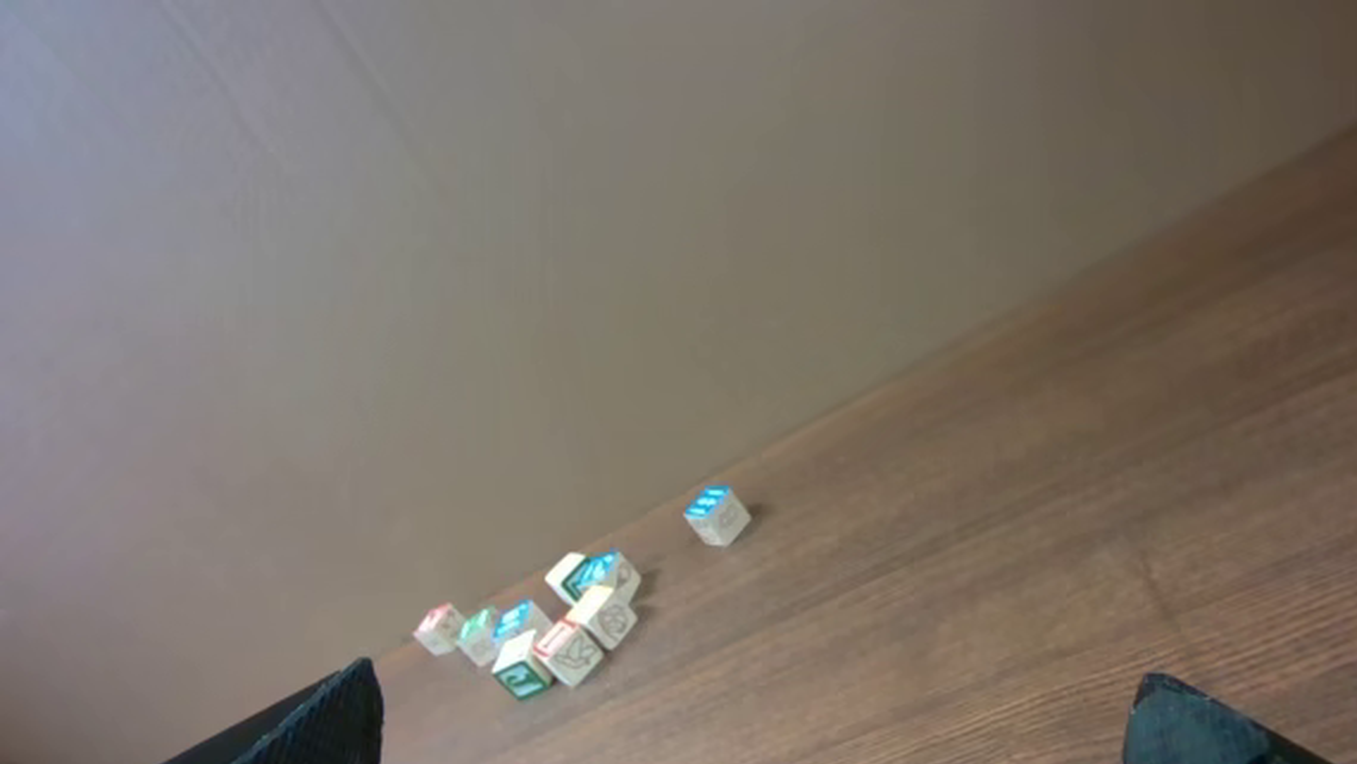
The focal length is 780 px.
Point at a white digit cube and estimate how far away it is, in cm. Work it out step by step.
Pixel: (567, 653)
Edge pixels: (548, 632), (589, 673)
Span in the image = √((589 - 548)² + (673 - 632)²) = 58 px
Actual span ≈ 3.8 cm
Depth = focal length × actual span / span in the image = 780 × 3.8 / 58 = 51.1 cm
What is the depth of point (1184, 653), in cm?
28.1
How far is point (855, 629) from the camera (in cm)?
39.5
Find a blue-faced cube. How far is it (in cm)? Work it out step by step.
Pixel: (527, 679)
Edge pixels: (508, 640), (530, 695)
Span in the image = √((530 - 508)² + (695 - 640)²) = 59 px
Actual span ≈ 4.0 cm
Depth = focal length × actual span / span in the image = 780 × 4.0 / 59 = 52.9 cm
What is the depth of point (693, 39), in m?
0.524
